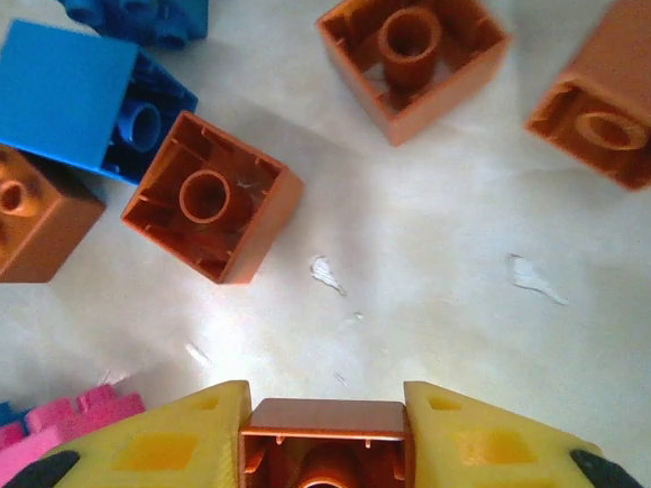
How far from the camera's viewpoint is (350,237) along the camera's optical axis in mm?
121

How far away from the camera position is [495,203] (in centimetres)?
11.5

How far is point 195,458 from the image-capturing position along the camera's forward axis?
0.06 metres

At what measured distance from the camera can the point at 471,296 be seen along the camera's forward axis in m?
0.11

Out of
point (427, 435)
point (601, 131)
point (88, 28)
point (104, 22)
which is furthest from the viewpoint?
point (88, 28)

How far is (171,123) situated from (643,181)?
12.4 centimetres

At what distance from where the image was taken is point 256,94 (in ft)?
0.42

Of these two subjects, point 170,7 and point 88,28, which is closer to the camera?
point 170,7

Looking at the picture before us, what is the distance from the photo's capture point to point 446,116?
119 mm

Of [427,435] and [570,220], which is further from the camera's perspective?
[570,220]

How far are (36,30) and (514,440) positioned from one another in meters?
0.14

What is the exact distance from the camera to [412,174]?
0.12m

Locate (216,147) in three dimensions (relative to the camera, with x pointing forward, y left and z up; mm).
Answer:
(116, 29, 26)

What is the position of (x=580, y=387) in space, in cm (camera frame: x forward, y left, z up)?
(10.7, -6.2, -3.5)

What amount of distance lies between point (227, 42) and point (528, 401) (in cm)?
13.0

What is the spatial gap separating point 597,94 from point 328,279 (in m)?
0.07

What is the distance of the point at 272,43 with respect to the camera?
0.13 m

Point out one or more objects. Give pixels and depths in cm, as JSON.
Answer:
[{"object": "orange brick", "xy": [322, 453], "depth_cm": 8.0}]
